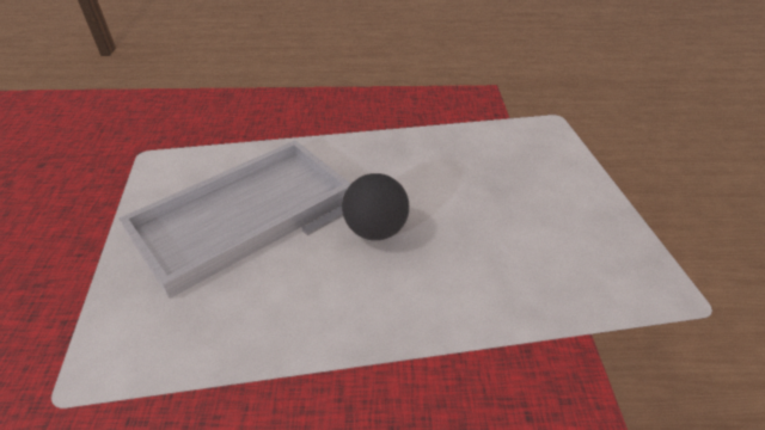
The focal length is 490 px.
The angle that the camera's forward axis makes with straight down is 47°.
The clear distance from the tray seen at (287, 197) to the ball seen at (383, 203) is 2.0 cm.
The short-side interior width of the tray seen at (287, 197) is 8.3 cm.
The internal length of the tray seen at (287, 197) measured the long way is 16.7 cm.
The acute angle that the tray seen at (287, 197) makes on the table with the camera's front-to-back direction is 50°.
